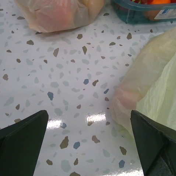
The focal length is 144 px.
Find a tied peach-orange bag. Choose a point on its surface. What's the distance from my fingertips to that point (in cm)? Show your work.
Where the fingertips would meet: pixel (88, 113), depth ≈ 14.8 cm
Tied peach-orange bag: pixel (57, 14), depth ≈ 31.3 cm
Forward = object depth - fingertip depth = 31.3 - 14.8 = 16.5 cm
Right of the fingertips ≈ -7.8 cm
Down from the fingertips ≈ -18.8 cm
Straight-line distance = sqrt(forward^2 + right^2 + down^2) = sqrt(16.5^2 + (-7.8)^2 + (-18.8)^2) = 26.2 cm
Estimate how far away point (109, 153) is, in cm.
29.7
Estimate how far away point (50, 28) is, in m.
0.344
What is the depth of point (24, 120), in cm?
11.1
